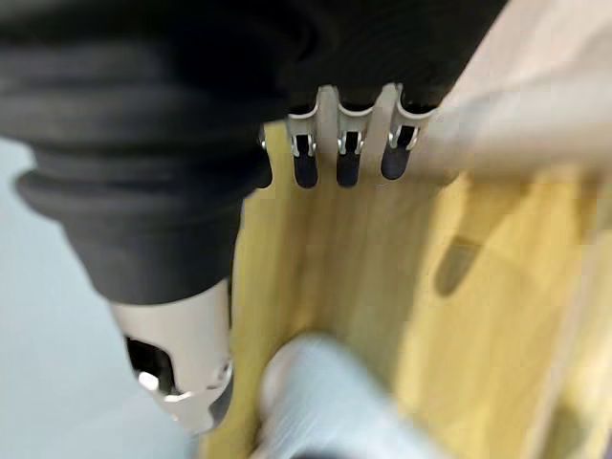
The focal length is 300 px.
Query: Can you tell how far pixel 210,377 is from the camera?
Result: Looks like 0.08 m.
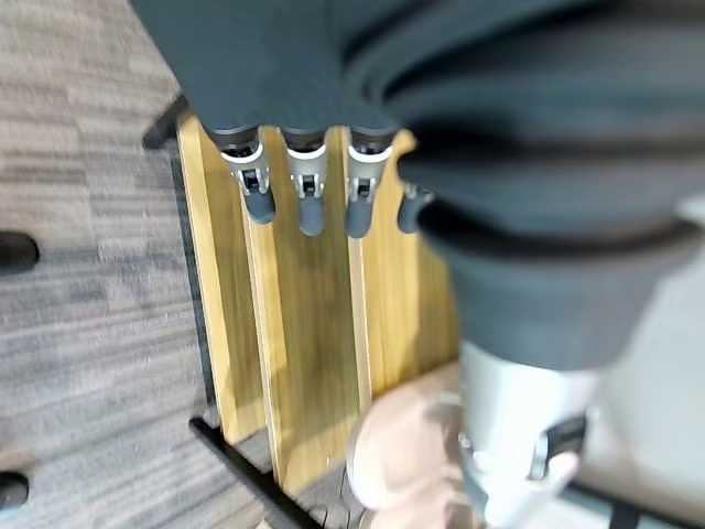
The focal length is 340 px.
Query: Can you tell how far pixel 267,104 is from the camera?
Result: Looks like 0.08 m.
